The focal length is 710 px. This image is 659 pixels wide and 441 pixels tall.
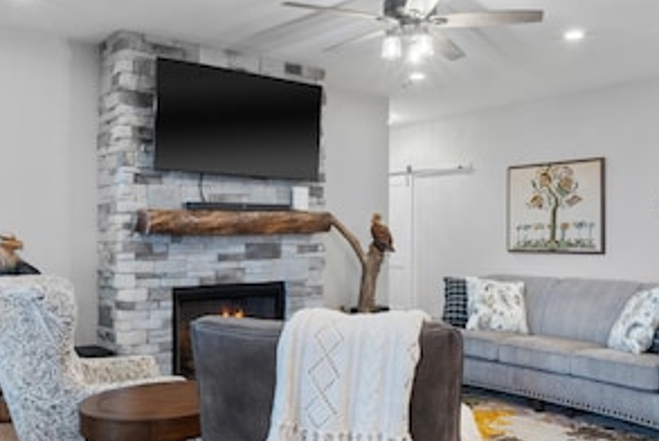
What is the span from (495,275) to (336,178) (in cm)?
166

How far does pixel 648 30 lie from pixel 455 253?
3447 mm

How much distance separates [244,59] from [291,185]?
3.35 feet

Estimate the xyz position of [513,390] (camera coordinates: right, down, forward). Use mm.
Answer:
(1286, 1176, 4779)

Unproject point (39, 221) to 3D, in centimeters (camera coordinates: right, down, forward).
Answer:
(-193, 1, 511)

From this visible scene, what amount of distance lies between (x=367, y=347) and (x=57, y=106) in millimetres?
4194

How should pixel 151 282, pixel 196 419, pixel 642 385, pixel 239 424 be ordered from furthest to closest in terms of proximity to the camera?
1. pixel 151 282
2. pixel 642 385
3. pixel 196 419
4. pixel 239 424

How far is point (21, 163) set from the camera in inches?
200

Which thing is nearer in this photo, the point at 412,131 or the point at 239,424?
the point at 239,424

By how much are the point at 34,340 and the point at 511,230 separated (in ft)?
16.1

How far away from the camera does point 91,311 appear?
528 cm

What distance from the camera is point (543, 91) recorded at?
6.28 m

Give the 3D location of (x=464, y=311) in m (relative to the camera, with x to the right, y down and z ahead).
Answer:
(1.12, 0.75, 5.71)

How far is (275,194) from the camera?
18.6ft

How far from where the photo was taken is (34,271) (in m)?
4.70

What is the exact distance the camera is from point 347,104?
254 inches

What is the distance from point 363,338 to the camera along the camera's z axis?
5.40ft

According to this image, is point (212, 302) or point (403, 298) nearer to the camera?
point (212, 302)

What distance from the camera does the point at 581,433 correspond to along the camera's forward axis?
4.04 m

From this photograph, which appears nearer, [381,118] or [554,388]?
[554,388]

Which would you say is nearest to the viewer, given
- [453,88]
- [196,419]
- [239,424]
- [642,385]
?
[239,424]

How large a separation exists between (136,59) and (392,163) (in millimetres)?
3974

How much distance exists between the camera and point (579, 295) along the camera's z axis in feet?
16.8
